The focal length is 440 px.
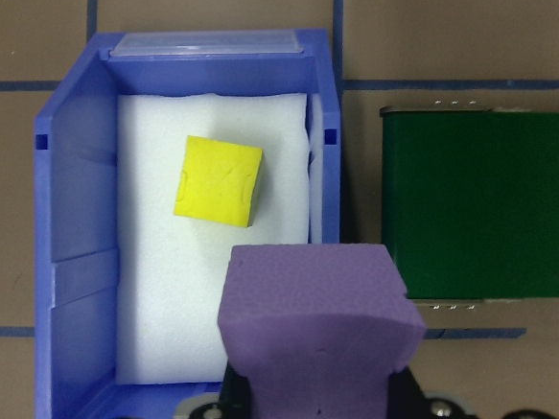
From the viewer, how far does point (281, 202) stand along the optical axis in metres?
0.40

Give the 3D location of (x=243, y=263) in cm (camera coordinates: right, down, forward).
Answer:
(-1.3, 1.9, 15.6)

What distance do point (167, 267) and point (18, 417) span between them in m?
0.22

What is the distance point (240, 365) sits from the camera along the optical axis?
0.13m

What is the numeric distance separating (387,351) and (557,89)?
403mm

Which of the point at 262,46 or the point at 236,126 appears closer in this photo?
the point at 262,46

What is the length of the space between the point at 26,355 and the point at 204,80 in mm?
319

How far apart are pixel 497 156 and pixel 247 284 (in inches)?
11.36

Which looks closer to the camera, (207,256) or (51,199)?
(51,199)

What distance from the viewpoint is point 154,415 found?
35.0 cm

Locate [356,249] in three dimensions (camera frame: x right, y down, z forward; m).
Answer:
(0.028, 0.015, 0.165)

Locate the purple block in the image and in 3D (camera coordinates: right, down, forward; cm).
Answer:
(314, 346), at (1.0, 4.0, 12.8)

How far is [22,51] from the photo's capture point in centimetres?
43.4

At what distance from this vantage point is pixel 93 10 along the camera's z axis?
0.43 m

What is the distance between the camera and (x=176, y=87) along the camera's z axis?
393 millimetres

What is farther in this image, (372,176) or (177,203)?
(372,176)

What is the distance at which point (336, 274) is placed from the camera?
0.483 feet

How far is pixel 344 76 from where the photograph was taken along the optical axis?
1.395 feet
